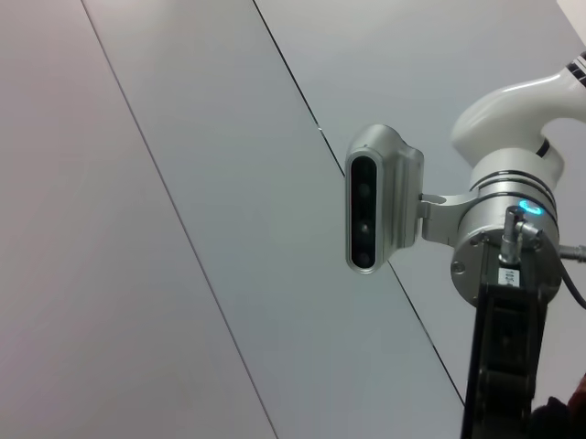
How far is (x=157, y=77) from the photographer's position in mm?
716

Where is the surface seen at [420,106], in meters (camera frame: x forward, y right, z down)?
(0.868, 0.207, -0.179)

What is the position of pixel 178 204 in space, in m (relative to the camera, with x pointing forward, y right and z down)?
(0.651, -0.127, -0.021)

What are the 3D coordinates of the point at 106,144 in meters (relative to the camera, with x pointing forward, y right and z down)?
(0.611, -0.196, -0.084)

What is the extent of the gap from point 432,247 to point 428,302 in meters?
0.10

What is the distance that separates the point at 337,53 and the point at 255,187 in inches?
11.93

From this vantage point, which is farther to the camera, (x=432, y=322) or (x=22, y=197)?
(x=432, y=322)

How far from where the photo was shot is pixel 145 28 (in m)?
0.73

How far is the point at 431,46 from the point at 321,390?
524mm

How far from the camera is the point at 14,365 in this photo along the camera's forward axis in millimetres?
450

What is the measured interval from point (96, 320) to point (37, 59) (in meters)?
0.28

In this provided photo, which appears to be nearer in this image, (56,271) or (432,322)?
(56,271)

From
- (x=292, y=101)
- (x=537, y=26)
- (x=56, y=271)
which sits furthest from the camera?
(x=292, y=101)

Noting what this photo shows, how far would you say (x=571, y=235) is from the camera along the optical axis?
834 millimetres

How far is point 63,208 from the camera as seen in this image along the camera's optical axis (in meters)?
0.54

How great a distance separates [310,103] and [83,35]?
1.380ft

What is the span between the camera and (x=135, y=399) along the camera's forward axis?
51.3cm

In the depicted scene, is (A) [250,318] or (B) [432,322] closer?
(A) [250,318]

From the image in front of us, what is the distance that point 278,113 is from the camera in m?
0.89

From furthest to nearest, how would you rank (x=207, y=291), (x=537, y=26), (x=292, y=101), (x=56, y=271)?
1. (x=292, y=101)
2. (x=537, y=26)
3. (x=207, y=291)
4. (x=56, y=271)

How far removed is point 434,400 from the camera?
0.88m

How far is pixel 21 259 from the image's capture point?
0.49 meters

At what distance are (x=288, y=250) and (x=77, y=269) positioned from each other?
0.31m
